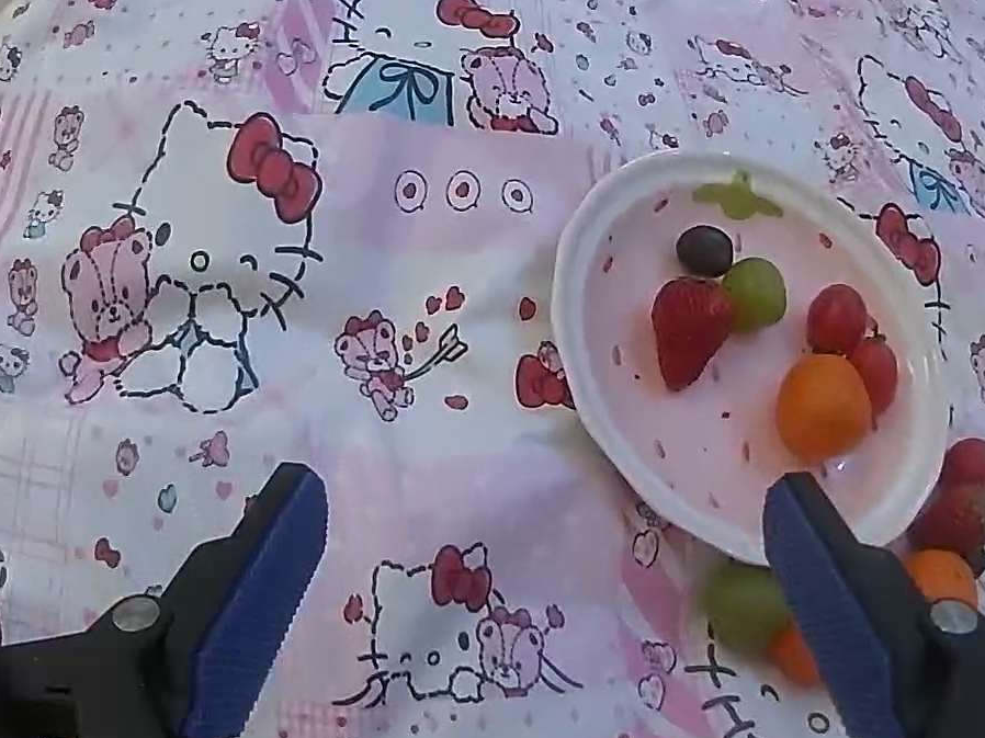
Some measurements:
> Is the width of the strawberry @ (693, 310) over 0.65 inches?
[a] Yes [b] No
[a]
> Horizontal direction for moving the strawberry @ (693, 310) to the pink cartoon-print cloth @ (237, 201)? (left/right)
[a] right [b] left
[b]
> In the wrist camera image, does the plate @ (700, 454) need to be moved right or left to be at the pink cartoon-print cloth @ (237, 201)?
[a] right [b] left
[b]
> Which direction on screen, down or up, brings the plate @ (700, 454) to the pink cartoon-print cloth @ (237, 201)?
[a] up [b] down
[a]
